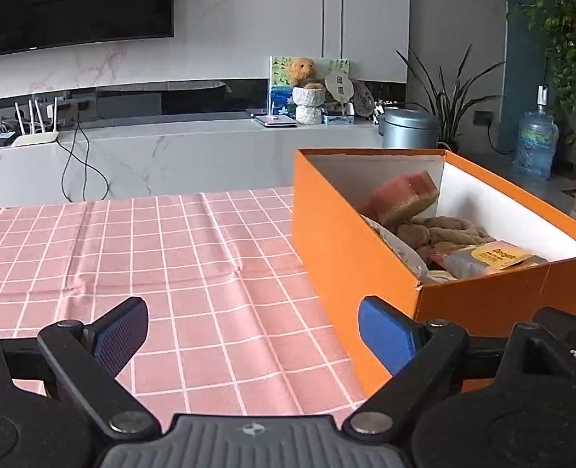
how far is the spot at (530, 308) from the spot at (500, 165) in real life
237.1 centimetres.
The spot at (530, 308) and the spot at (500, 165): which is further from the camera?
The spot at (500, 165).
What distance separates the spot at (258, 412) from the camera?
26.3 centimetres.
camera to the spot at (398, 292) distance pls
23.2 centimetres.
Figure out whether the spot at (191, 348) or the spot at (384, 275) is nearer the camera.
The spot at (384, 275).
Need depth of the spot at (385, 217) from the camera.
41.0 centimetres.
